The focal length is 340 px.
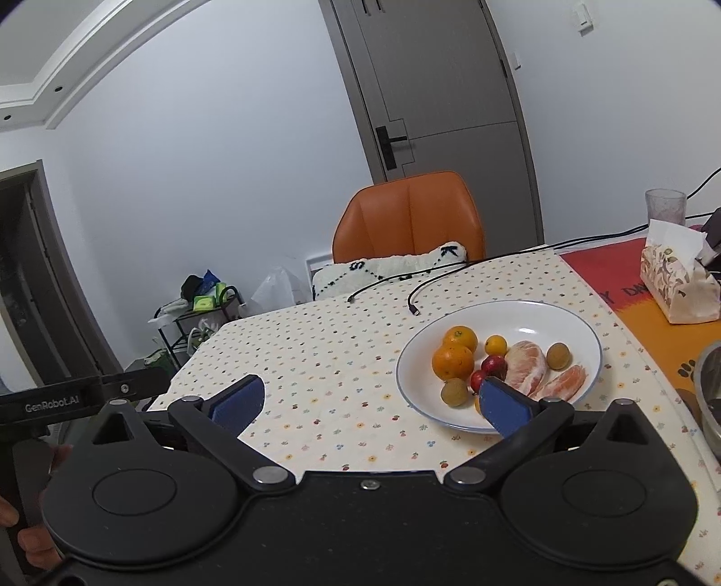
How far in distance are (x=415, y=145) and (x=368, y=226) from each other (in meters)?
0.864

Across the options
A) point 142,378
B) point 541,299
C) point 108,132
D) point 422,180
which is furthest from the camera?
point 108,132

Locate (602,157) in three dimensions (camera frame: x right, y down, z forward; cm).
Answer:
(83.4, -50.6, 92.1)

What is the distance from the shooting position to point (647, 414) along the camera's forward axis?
20.9cm

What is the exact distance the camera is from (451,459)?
0.846 feet

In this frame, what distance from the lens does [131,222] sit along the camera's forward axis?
1905 mm

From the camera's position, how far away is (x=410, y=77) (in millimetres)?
1486

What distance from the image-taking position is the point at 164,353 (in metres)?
2.008

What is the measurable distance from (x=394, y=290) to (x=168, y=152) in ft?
6.347

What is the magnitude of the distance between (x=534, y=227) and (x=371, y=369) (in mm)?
1716

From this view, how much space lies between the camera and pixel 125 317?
7.348 ft

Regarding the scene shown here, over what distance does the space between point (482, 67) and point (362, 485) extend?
77.04 inches

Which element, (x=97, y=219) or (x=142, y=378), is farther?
(x=97, y=219)

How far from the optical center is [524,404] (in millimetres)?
92

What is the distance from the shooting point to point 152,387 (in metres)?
0.175

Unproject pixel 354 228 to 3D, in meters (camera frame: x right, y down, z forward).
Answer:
(-0.052, -0.217, 1.046)

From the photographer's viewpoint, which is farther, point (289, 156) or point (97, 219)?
point (97, 219)

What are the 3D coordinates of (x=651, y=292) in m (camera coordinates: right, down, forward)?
(0.397, -0.007, 0.353)

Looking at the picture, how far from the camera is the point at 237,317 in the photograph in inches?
79.37

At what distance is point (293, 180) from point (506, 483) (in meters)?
1.907

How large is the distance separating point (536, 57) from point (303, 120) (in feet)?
4.053

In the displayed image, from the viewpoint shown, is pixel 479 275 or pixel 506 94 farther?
pixel 506 94

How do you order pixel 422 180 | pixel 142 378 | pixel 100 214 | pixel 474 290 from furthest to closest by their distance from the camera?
1. pixel 100 214
2. pixel 422 180
3. pixel 474 290
4. pixel 142 378
